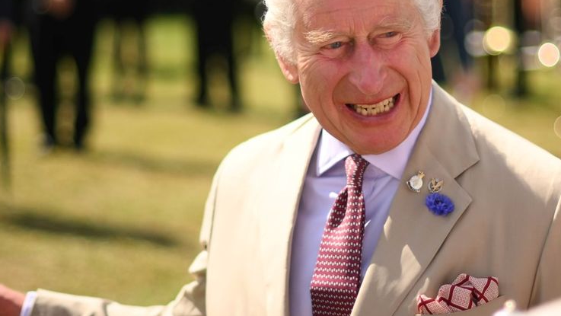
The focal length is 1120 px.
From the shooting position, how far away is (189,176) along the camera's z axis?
9.24 m

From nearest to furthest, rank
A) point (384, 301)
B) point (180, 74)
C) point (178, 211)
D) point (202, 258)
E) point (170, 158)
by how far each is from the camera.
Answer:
point (384, 301), point (202, 258), point (178, 211), point (170, 158), point (180, 74)

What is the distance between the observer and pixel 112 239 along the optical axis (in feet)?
24.2

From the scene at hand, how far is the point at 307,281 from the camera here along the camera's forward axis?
2.49 meters

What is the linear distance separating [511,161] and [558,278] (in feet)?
0.95

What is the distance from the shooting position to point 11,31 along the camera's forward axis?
8694mm

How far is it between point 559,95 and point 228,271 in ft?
35.3

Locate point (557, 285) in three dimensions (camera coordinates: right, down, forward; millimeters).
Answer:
(581, 269, 2322)

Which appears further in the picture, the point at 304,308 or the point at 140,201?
the point at 140,201

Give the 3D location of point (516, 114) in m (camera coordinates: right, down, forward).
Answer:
(2.47, -0.45, 11.59)

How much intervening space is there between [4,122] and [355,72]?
20.3ft

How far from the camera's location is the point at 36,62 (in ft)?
33.5

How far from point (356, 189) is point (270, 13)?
0.50m

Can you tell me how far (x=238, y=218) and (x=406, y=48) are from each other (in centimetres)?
56

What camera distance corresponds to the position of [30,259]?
695 centimetres

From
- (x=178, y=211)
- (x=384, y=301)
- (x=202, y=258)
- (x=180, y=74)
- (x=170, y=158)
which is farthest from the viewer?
(x=180, y=74)

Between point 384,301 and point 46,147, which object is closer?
point 384,301

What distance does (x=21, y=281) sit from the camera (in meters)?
6.49

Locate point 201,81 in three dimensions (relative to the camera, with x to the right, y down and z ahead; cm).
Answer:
(-88, -85, 1254)

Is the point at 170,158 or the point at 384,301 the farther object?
the point at 170,158

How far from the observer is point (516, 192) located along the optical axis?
7.84 feet

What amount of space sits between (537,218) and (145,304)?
3.83m

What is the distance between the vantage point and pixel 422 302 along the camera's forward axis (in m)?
2.31
